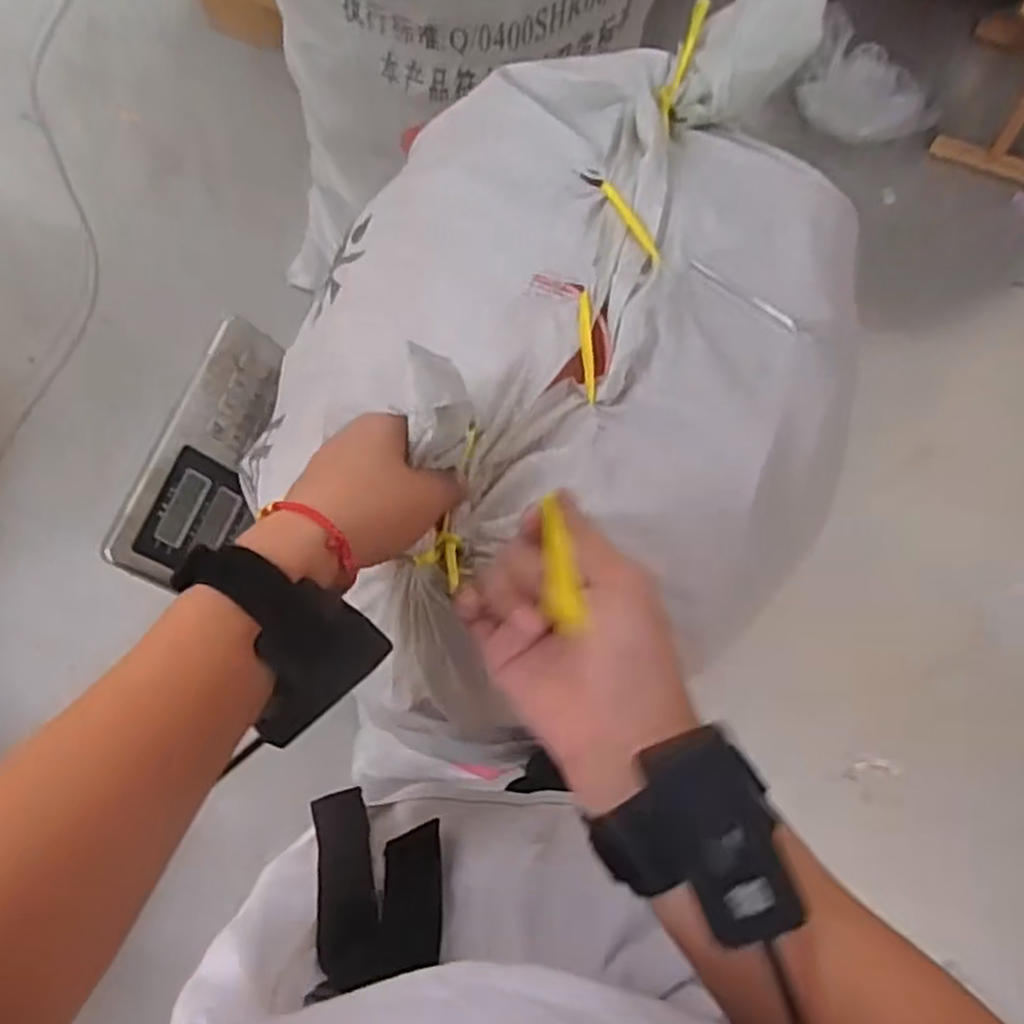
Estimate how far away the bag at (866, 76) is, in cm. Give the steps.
Edges: (823, 23), (932, 125)
Actual size ≈ 26.6 cm
Size in pixels = √((932 - 823)² + (125 - 23)²) = 149 px
Focal length ≈ 800 px
Distance from the camera = focal length × actual size / size in pixels = 800 × 26.6 / 149 = 142.8 cm
